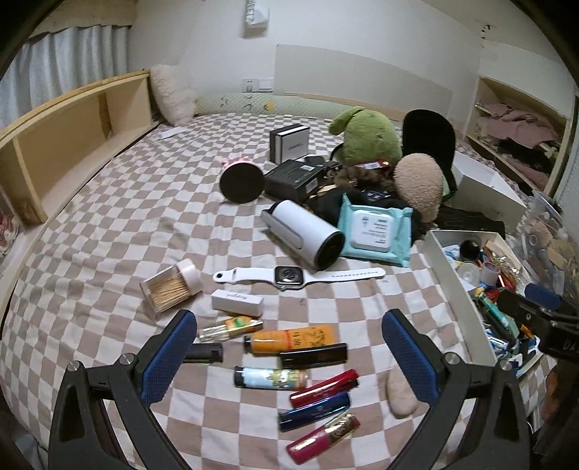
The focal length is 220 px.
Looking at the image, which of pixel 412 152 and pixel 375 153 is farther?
pixel 375 153

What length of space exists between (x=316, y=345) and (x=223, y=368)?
0.113m

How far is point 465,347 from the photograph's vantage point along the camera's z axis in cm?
23.0

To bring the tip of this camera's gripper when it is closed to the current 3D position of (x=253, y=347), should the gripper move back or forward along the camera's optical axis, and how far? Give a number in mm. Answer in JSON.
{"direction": "forward", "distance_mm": 102}

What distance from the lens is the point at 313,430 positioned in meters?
0.173

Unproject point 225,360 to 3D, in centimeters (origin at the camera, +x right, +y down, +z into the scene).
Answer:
(-7.2, 13.1, 22.8)

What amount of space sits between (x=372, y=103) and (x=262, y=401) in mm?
1442

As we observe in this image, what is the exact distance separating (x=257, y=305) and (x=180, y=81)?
1.065 meters

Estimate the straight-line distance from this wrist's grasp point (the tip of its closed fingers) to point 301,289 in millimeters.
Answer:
186

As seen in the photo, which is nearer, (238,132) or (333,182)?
(333,182)

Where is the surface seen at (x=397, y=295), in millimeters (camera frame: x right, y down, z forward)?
(168, 73, 305)

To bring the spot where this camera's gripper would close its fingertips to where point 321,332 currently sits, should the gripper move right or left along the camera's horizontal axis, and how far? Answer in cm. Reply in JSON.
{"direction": "right", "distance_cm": 4.2}

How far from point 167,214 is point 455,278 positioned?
53.9 cm

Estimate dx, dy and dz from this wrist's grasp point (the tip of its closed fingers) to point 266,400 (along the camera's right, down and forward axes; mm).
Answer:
(-23, 129, 68)

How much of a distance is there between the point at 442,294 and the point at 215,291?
1.178ft

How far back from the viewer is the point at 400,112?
1.077m

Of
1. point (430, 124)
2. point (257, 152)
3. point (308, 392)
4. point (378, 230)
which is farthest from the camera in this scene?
point (257, 152)

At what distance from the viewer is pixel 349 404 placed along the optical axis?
7.53 inches

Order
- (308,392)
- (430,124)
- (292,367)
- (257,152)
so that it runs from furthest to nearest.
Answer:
(257,152) > (430,124) > (292,367) > (308,392)

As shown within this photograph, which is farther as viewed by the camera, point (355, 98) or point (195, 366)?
point (355, 98)

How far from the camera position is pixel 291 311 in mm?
287

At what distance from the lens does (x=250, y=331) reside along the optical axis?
0.259 meters

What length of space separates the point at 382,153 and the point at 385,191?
10.3 cm

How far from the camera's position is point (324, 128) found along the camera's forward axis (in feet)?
2.906

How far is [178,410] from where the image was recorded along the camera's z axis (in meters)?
0.169

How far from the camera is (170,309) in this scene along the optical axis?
264 mm

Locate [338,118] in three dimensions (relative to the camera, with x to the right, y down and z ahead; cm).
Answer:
(12.7, -32.3, 47.6)
